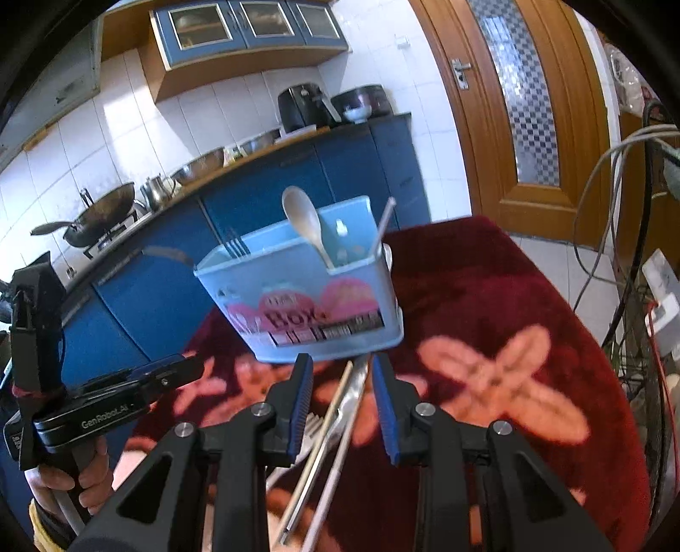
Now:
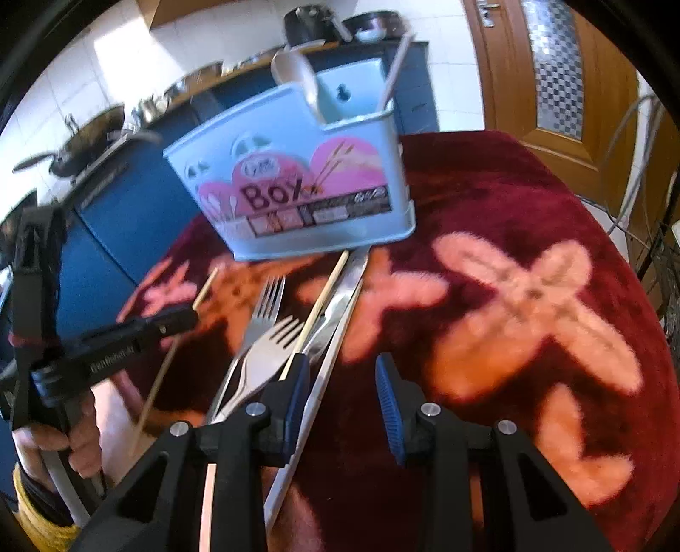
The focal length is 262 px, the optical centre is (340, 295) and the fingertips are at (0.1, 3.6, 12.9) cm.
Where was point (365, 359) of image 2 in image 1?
[370, 444]
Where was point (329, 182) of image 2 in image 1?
[335, 310]
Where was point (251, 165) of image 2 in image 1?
[274, 299]
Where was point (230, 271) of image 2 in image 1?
[256, 372]
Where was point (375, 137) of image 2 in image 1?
[369, 277]
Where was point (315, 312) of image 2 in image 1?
[331, 411]
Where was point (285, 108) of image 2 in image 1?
[300, 257]
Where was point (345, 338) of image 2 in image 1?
[354, 428]
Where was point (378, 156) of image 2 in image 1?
[372, 290]
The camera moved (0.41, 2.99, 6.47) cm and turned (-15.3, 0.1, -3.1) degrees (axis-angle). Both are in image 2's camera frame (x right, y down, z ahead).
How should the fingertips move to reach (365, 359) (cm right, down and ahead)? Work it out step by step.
Match in image 1: (370, 444)
Lens distortion: too large to triangulate
Depth by eye ≈ 14.3 cm
Right of the camera = (x - centre x) × depth / focal length = (365 - 340) × 14.3 / 262 = 1.4 cm
Down from the camera = (y - centre y) × depth / focal length = (359 - 295) × 14.3 / 262 = 3.5 cm
From the fingertips = (right, down, depth) - fingertips = (1.4, 3.5, 14.3) - (0.1, 3.6, 12.9) = (1.3, -0.1, 1.4) cm
Is that point where the fingertips would close? maybe
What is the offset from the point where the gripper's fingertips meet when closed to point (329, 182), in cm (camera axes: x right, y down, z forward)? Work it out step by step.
Match in image 1: (335, 310)
Lens distortion: too large to triangulate
Depth by eye ≈ 17.6 cm
Right of the camera ≈ -0.8 cm
Down from the camera ≈ -8.2 cm
From the fingertips = (right, down, depth) - fingertips = (-0.8, -8.2, 17.6) - (0.1, 3.6, 12.9) = (-0.9, -11.8, 4.7) cm
Is that point where the fingertips would close? no
